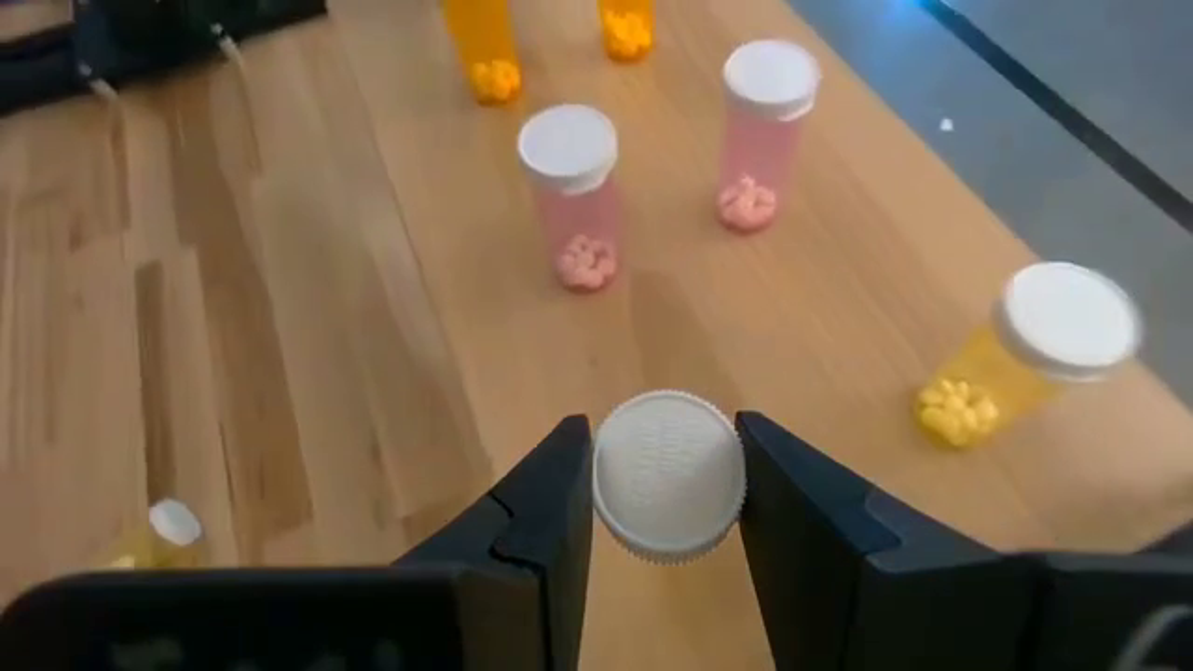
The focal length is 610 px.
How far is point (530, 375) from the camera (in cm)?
19.8
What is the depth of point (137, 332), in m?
0.391
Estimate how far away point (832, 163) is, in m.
0.231
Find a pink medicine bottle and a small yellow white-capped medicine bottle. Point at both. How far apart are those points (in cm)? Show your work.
Pink medicine bottle: pixel (569, 136), depth ≈ 16.1 cm
Small yellow white-capped medicine bottle: pixel (1063, 332), depth ≈ 12.6 cm
Gap across the image ≈ 11.9 cm
Depth gap = 16.1 - 12.6 = 3.5 cm
Total distance = √(gap across the image² + depth gap²) = √(11.9² + 3.5²) = 12.4 cm
